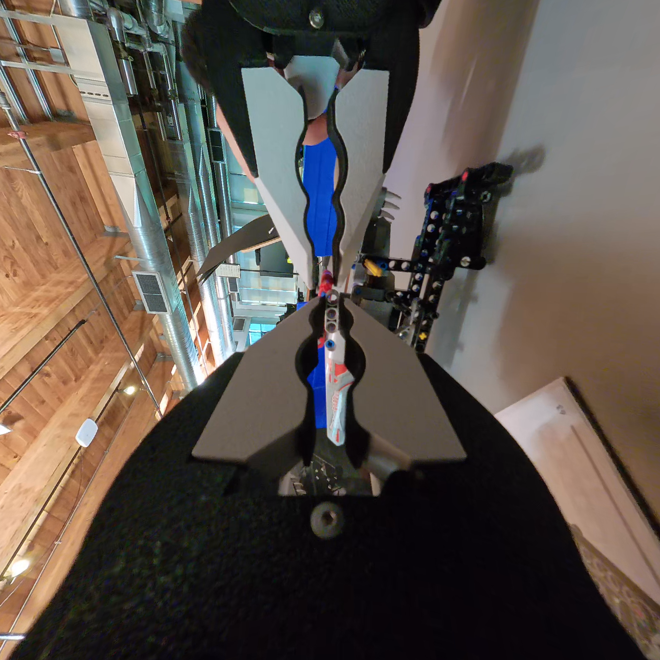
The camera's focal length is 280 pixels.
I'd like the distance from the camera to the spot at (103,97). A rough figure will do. about 2.6 meters
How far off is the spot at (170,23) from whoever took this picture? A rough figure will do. about 3.8 meters
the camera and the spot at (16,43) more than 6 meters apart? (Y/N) N
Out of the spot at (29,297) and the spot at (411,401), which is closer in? the spot at (411,401)
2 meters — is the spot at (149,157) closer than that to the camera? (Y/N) N
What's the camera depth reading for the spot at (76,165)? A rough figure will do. about 3.3 meters
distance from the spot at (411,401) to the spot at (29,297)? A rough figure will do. about 4.0 meters
